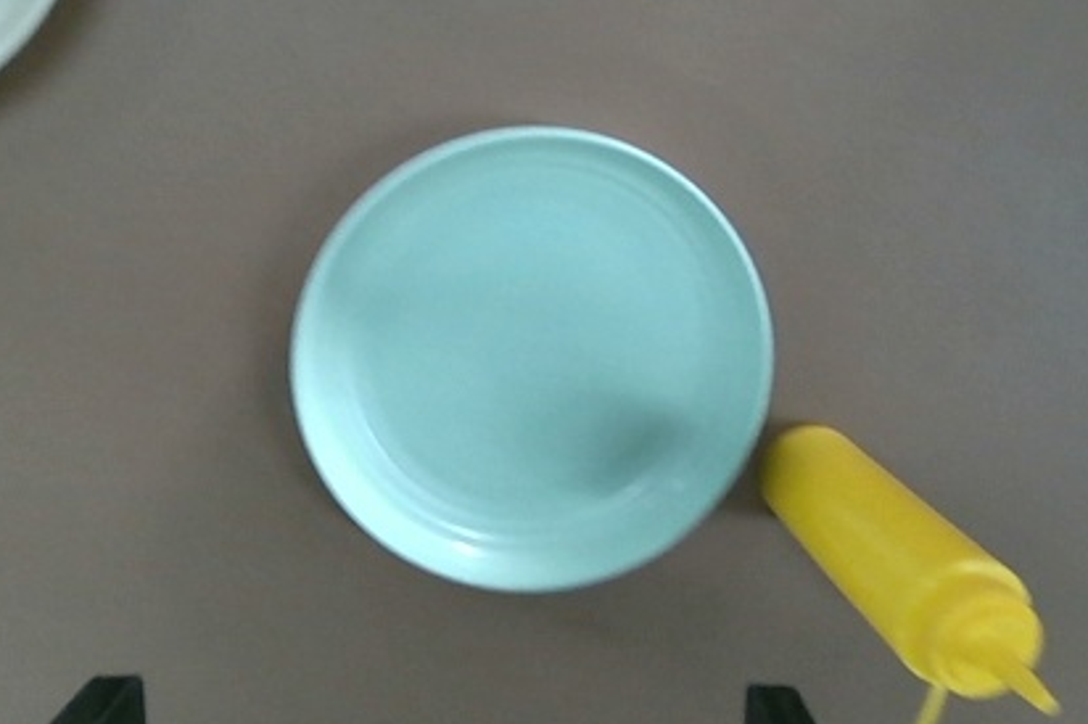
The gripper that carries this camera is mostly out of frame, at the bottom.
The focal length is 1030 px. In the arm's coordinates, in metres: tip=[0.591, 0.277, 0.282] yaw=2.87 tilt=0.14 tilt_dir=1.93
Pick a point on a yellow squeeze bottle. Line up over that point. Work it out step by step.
Yellow squeeze bottle: at (891, 545)
Where the gripper would land: (432, 327)
Gap right in the picture ≈ 0.162 m
Gap up in the picture ≈ -0.066 m
Picture right, in the arm's axes = (cos(yaw), sin(yaw)) = (cos(2.87), sin(2.87)) = (-0.963, 0.268)
Picture up, in the arm's axes = (-sin(yaw), cos(yaw)) = (-0.268, -0.963)
Move = gap right · picture right + gap up · picture up = 0.162 · (-0.963, 0.268) + (-0.066) · (-0.268, -0.963) = (-0.138, 0.107) m
Goal = tip + move = (0.591, 0.277) + (-0.138, 0.107) = (0.453, 0.384) m
Distance to move = √((-0.138)² + 0.107²) = 0.175 m
Already lined up (within 0.02 m)? 0.175 ≥ 0.02, so no
